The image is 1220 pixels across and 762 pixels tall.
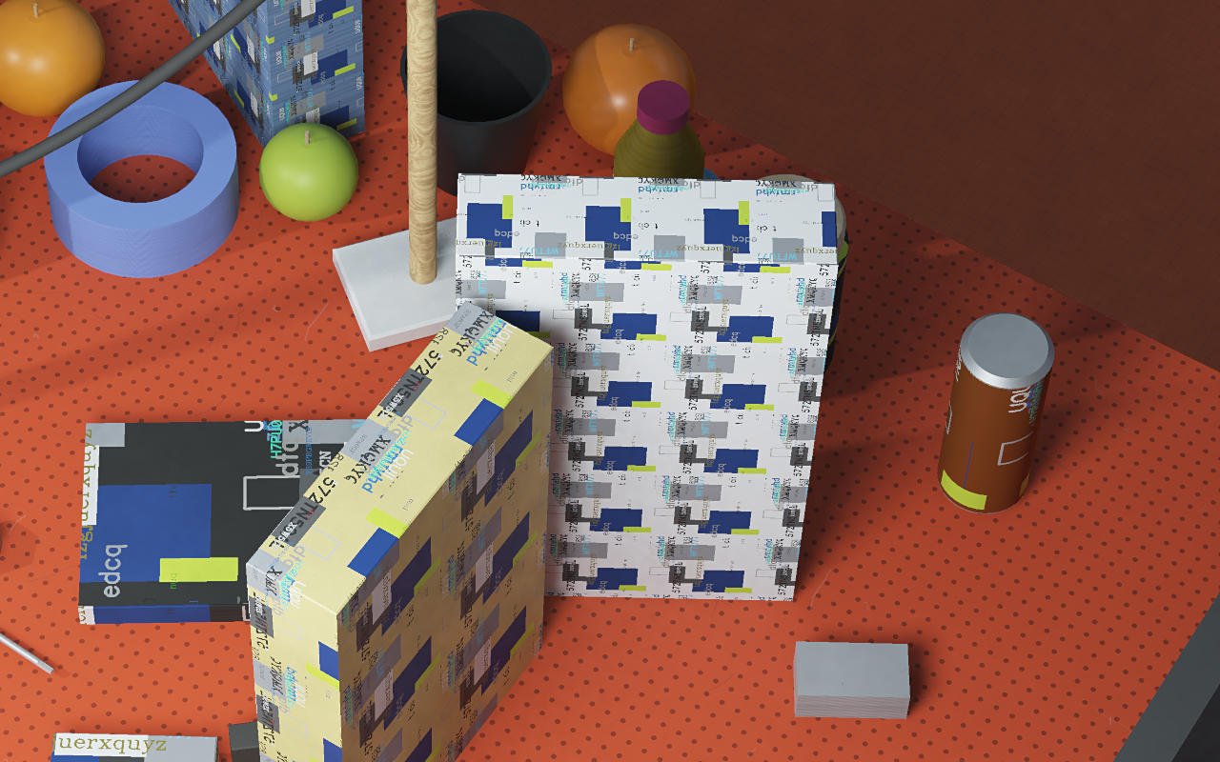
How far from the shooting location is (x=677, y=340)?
2.04 metres

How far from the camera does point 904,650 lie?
220.3 centimetres

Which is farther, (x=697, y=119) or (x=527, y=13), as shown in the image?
(x=527, y=13)

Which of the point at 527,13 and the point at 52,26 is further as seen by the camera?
the point at 527,13

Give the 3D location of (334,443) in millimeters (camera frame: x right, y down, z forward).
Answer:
(-161, 36, 2278)

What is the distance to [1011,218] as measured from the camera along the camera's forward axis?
3.51 m

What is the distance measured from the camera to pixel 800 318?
2025mm

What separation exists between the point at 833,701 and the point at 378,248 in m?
0.41

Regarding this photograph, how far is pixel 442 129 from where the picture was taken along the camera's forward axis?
234.2 centimetres

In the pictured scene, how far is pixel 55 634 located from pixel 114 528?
0.07m

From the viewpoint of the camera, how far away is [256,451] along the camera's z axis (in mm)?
2273

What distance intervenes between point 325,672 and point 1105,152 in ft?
5.78

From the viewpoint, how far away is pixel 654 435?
211.1 cm

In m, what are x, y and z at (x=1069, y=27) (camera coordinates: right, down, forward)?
(0.428, -0.330, 3.646)

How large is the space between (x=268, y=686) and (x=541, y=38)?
0.64m

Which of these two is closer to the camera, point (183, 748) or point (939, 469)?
point (183, 748)

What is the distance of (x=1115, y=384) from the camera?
7.692 ft
